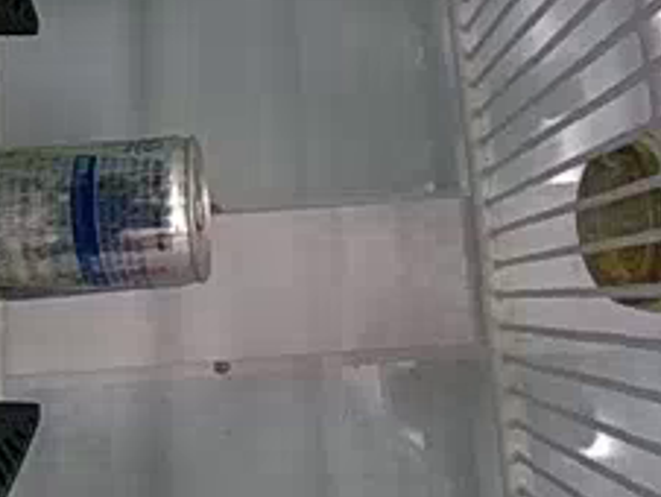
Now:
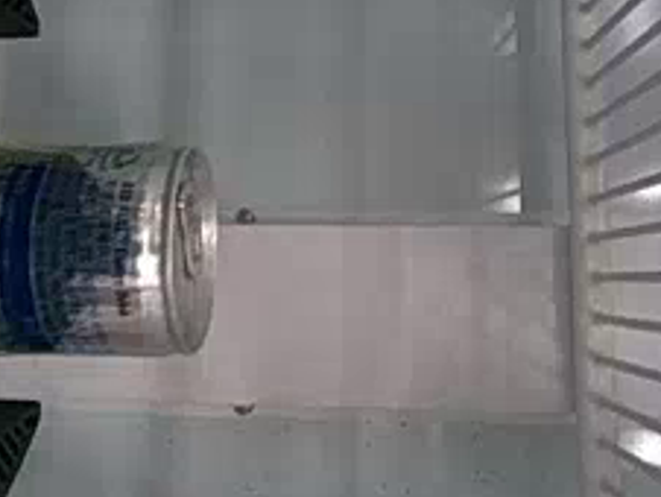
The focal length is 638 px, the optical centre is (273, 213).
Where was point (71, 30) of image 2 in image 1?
[55, 64]
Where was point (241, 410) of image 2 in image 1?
[220, 371]
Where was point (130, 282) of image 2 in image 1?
[165, 229]
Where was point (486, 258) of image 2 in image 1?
[410, 227]
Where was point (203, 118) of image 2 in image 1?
[173, 131]
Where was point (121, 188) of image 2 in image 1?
[153, 165]
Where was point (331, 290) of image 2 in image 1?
[290, 262]
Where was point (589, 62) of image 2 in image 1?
[473, 69]
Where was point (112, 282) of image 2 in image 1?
[153, 228]
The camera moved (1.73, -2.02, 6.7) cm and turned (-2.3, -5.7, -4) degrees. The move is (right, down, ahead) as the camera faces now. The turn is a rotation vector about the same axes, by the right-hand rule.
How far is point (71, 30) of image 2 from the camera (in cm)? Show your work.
In image 1: (55, 64)
Lens distortion: small
Corrected for the turn = (55, 64) rotated by (2.3, 5.7, 4) degrees = (133, 29)
Shift in x = 133 - 71 = 62 px
Pixels from centre = 133 - 273 = -140 px
Depth = (focal length · move right - pixels from centre · move ahead) / shift = (638 · 1.73 - (-140) · 6.7) / 62 = (1103.74 - (-938)) / 62 = 2041.74 / 62 = 32.9 cm
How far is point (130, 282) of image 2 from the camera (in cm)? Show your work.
In image 1: (165, 229)
Lens distortion: small
Corrected for the turn = (165, 229) rotated by (2.3, 5.7, 4) degrees = (229, 198)
Shift in x = 229 - 130 = 99 px
Pixels from centre = 229 - 273 = -44 px
Depth = (focal length · move right - pixels from centre · move ahead) / shift = (638 · 1.73 - (-44) · 6.7) / 99 = (1103.74 - (-294.8)) / 99 = 1398.54 / 99 = 14.1 cm
